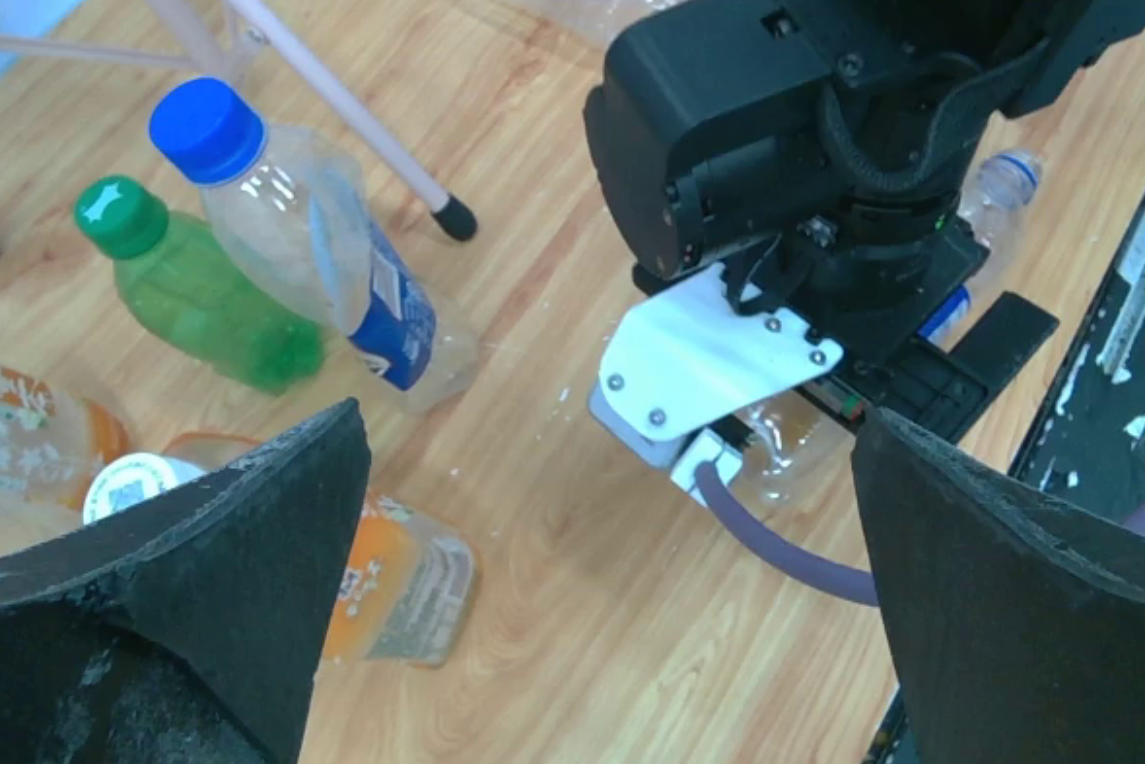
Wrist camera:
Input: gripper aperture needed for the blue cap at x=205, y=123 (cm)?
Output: About 3.2 centimeters.
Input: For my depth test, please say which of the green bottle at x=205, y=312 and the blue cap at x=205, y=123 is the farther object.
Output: The farther one is the green bottle.
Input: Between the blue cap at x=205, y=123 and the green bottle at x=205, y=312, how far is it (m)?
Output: approx 0.149 meters
